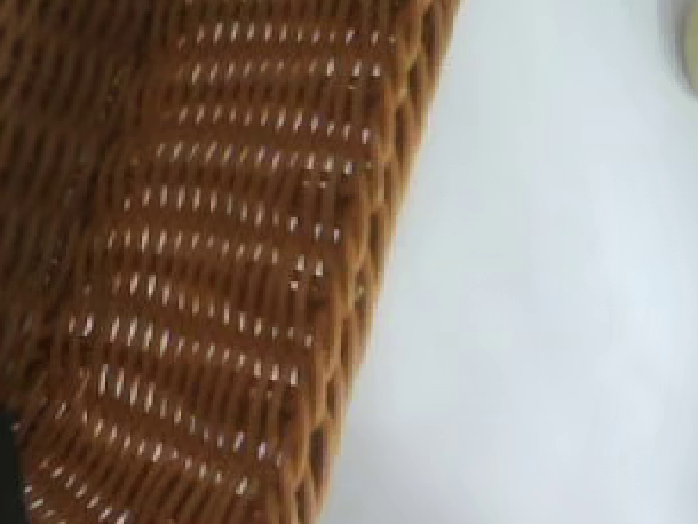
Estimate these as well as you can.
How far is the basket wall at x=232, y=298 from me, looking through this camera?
0.269 m
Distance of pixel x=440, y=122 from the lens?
0.389 m
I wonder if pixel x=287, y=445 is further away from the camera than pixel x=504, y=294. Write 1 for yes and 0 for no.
0
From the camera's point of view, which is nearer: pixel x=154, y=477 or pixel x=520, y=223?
pixel x=154, y=477
